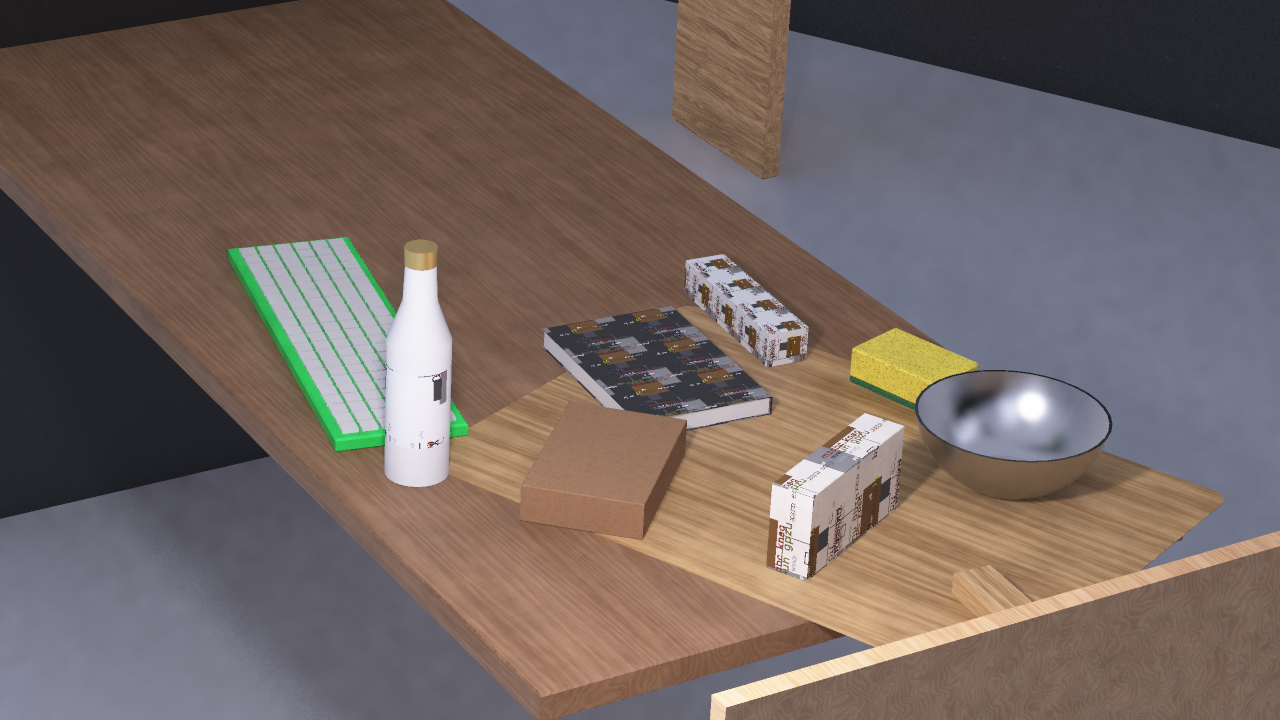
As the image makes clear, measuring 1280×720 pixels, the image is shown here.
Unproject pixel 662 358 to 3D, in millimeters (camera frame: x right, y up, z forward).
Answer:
(22, 1, 3357)

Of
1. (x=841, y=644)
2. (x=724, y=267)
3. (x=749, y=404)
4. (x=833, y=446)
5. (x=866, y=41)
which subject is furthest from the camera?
(x=866, y=41)

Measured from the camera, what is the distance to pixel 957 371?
3.323 meters

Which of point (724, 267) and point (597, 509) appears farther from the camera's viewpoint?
point (724, 267)

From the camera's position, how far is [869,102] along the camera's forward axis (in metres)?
5.699

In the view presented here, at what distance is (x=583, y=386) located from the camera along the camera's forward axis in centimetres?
333.6

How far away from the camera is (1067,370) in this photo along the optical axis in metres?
4.843

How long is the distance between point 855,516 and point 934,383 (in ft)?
0.708

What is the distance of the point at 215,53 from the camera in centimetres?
406.7

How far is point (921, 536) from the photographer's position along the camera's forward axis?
10.188 ft

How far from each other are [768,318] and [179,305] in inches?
23.58

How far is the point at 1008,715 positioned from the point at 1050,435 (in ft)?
1.905

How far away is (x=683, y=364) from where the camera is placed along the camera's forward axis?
10.983ft

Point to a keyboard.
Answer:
[328, 332]

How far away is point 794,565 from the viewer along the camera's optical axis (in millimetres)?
3022

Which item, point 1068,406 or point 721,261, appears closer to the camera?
point 1068,406

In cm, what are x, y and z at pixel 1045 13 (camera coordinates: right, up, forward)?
(68.2, 58.3, 572.0)

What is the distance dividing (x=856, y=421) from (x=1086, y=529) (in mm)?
236
